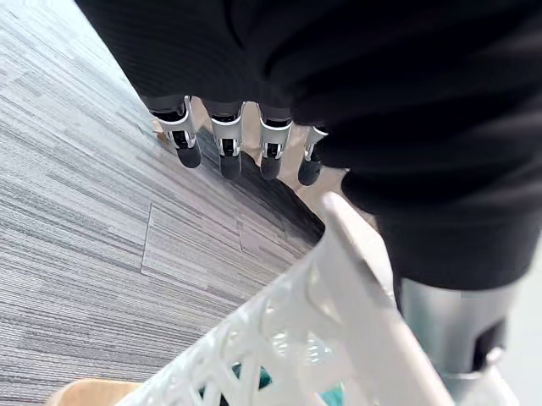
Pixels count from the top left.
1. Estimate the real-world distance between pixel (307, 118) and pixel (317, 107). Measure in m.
0.005 metres.
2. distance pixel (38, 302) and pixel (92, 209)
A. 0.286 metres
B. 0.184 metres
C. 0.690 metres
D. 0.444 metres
A. 0.286 metres
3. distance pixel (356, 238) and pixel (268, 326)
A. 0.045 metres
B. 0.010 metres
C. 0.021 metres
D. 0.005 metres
A. 0.045 metres
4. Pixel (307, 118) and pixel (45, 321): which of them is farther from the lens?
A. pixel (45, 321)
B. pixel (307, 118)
A. pixel (45, 321)
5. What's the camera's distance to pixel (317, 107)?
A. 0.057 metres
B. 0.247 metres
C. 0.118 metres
A. 0.057 metres
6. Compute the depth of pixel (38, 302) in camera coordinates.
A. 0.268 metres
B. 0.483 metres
B. 0.483 metres
